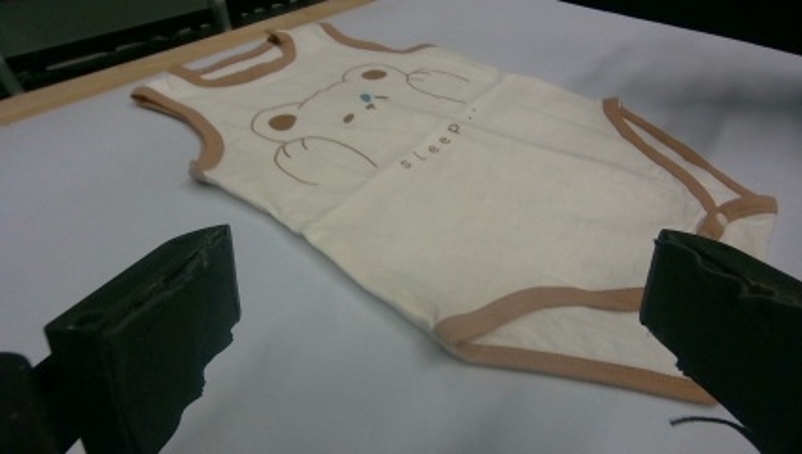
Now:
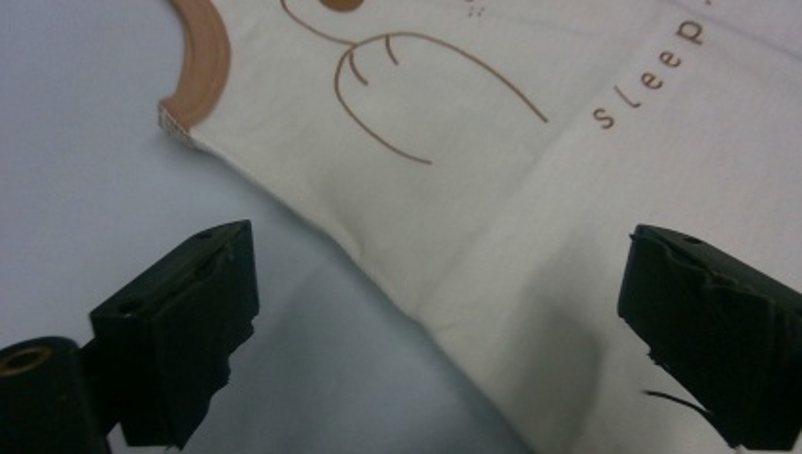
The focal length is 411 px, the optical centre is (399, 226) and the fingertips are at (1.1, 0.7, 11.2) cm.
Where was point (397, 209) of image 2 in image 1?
[298, 200]
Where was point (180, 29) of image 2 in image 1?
[199, 140]
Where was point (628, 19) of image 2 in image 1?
[425, 126]
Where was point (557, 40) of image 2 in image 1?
[387, 136]
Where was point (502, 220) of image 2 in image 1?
[347, 202]
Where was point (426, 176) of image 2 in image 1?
[314, 189]
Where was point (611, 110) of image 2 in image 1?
[410, 161]
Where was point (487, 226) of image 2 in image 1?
[339, 204]
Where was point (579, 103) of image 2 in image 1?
[394, 158]
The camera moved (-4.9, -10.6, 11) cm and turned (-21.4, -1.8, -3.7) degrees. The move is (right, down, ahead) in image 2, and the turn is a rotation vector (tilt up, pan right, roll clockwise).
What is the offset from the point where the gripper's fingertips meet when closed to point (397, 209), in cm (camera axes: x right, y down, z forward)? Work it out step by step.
Match in image 1: (298, 200)
Lens distortion: small
Without the rotation = (298, 200) rotated by (21.4, 1.8, 3.7) degrees = (309, 28)
Parallax in y = 28 - 209 = -181 px
Pixels from centre = 28 - 226 = -198 px
Depth = (focal length * move down - pixels from centre * move ahead) / parallax = (411 * (-10.6) - (-198) * 11) / (-181) = (-4356.6 - (-2178)) / (-181) = -2178.6 / (-181) = 12.0 cm
Right of the camera = (x - centre x) * depth / focal length = (397 - 399) * 12.0 / 411 = -0.1 cm
Down from the camera = (y - centre y) * depth / focal length = (209 - 226) * 12.0 / 411 = -0.5 cm
Offset = (right, down, depth) - fingertips = (-0.1, -0.5, 12.0) - (1.1, 0.7, 11.2) = (-1.2, -1.2, 0.8) cm
Is that point where the fingertips would close? maybe
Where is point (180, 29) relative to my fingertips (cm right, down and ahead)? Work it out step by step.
Match in image 1: (199, 140)
Lens distortion: small
Without the rotation = (199, 140) rotated by (21.4, 1.8, 3.7) degrees = (194, -56)
Parallax in y = -56 - 29 = -85 px
Pixels from centre = -56 - 226 = -282 px
Depth = (focal length * move down - pixels from centre * move ahead) / parallax = (411 * (-10.6) - (-282) * 11) / (-85) = (-4356.6 - (-3102)) / (-85) = -1254.6 / (-85) = 14.8 cm
Right of the camera: about -8.0 cm
Down from the camera: about -7.2 cm
Offset = (right, down, depth) - fingertips = (-8.0, -7.2, 14.8) - (1.1, 0.7, 11.2) = (-9.1, -7.9, 3.6) cm
Is that point where the fingertips would close? no
